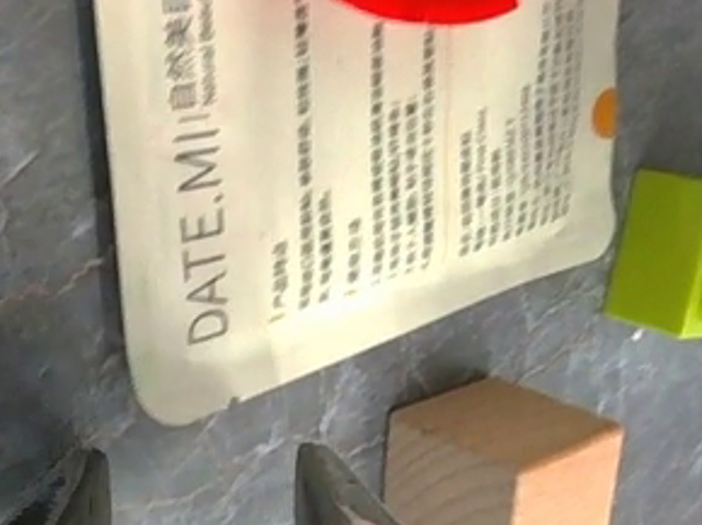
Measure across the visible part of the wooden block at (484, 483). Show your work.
Physical size ≈ 4.1 cm
Endpoints: (387, 451), (606, 524)
Size in pixels = √((606 − 387)² + (524 − 451)²) = 231 px
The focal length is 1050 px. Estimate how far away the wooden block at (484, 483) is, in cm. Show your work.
Distance from the camera = focal length × physical size ÷ size in pixels = 1050 × 4.1 ÷ 231 = 18.6 cm
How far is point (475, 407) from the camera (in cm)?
19.2
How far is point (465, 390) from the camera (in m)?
0.199
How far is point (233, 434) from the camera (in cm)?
16.8
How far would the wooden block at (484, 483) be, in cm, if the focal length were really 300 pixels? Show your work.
Distance from the camera = focal length × physical size ÷ size in pixels = 300 × 4.1 ÷ 231 = 5.3 cm
